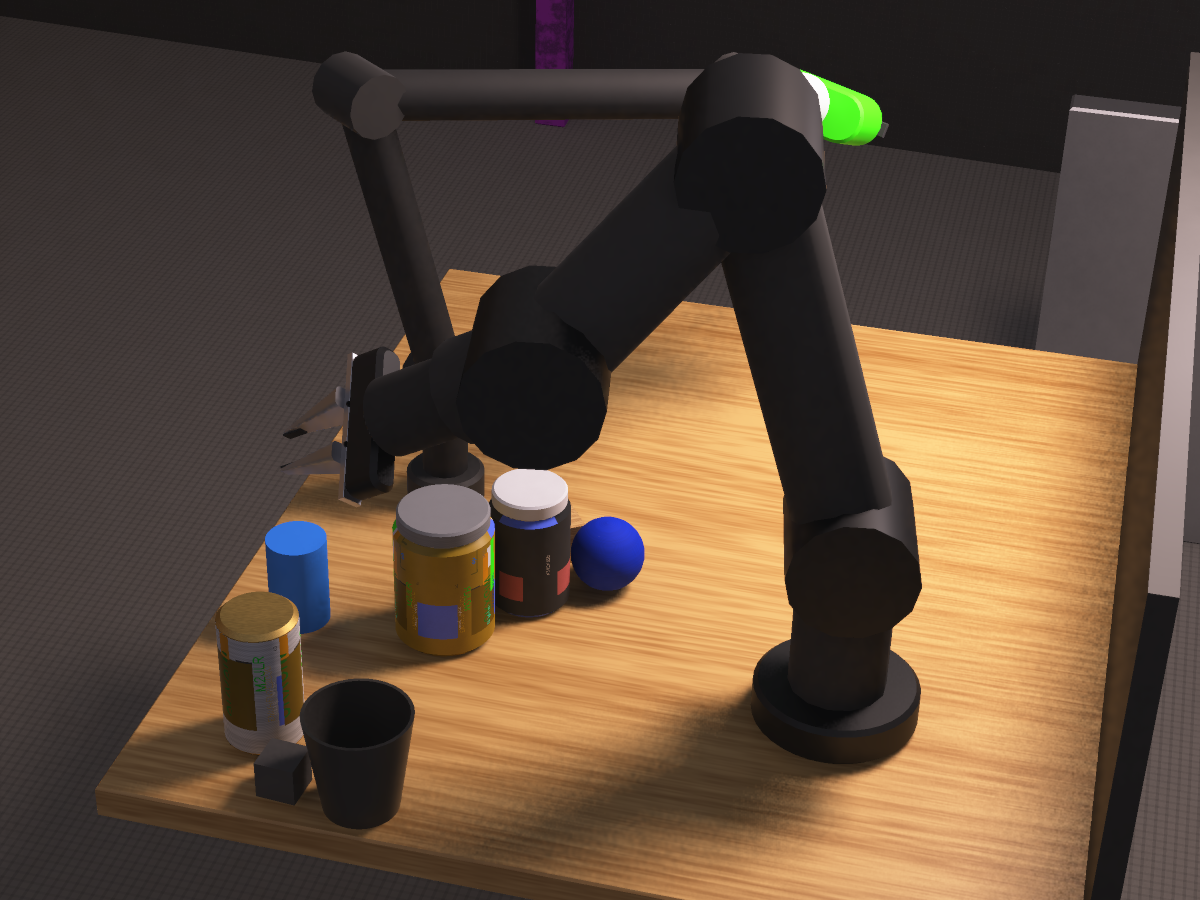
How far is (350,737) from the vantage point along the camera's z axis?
1781 mm

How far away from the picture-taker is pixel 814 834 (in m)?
1.755

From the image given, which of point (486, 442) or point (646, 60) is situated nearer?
point (486, 442)

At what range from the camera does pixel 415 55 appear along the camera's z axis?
501.3 centimetres

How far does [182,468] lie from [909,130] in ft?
6.112

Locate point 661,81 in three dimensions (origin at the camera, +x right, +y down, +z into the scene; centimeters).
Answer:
(5.3, -31.8, 193.4)

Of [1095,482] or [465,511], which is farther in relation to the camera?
[1095,482]

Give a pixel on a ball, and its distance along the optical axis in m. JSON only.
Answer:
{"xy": [607, 553], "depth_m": 1.984}

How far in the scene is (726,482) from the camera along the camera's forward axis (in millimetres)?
2184

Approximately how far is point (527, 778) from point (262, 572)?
1.227ft

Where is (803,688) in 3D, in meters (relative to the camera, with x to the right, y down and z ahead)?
(0.167, 0.195, 1.837)

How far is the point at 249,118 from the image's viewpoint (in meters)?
4.830

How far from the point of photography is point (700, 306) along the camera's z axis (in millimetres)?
2488

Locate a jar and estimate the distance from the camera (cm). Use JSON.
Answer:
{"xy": [531, 542], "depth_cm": 193.9}

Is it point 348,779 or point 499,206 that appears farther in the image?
point 499,206

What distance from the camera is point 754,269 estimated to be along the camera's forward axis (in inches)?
64.01

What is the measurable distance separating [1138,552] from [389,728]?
59.3 cm

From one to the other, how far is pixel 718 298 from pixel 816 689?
2.403m

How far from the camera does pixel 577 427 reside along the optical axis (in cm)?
158.8
